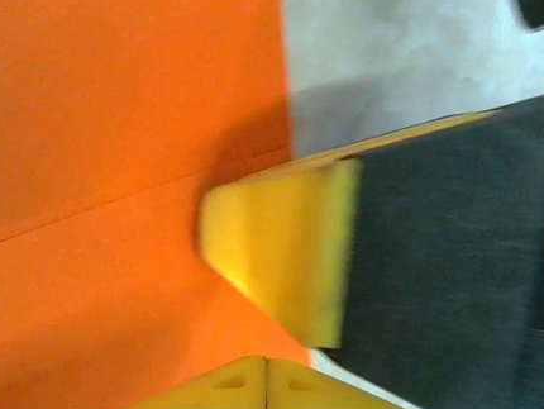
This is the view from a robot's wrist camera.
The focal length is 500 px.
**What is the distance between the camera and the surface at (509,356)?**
8.3 cm or so.

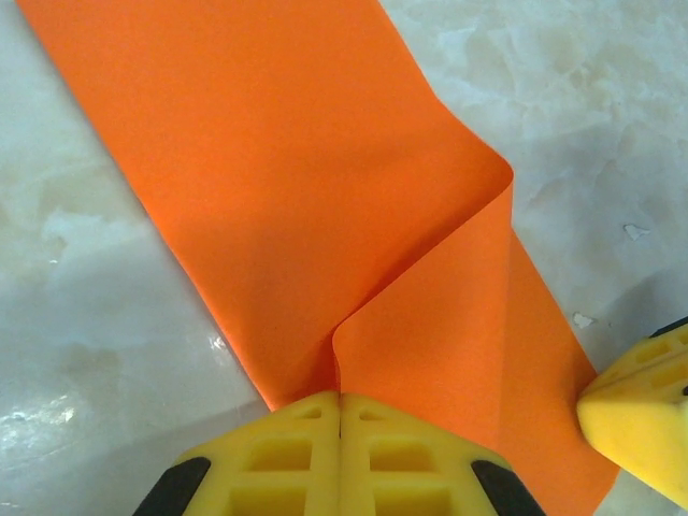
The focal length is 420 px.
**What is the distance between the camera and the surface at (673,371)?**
11.5 cm or so.

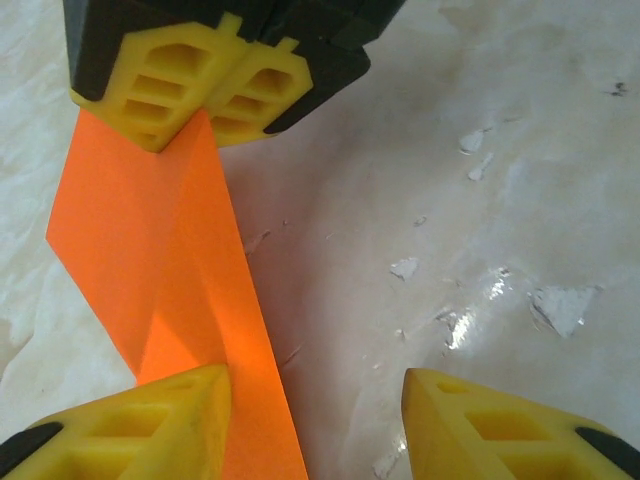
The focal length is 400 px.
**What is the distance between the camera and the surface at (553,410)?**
7.0 cm or so.

